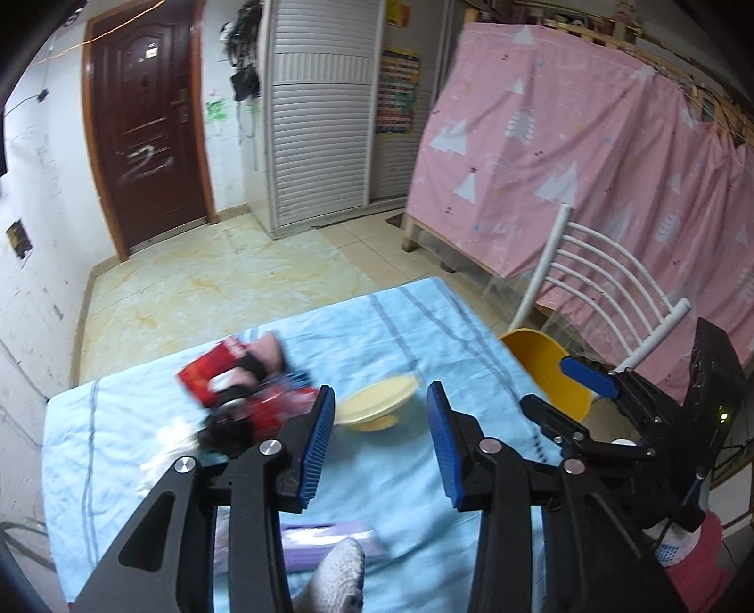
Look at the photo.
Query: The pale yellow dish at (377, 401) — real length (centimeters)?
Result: Around 6.8 centimeters long.
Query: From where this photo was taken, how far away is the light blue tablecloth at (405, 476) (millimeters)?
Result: Roughly 211 millimeters from the viewpoint.
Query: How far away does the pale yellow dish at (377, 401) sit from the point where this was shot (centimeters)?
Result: 21.9 centimeters, roughly.
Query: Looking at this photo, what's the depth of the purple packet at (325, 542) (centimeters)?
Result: Around 15.0 centimeters.
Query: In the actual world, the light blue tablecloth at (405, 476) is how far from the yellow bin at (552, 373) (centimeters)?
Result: It's about 44.2 centimeters.
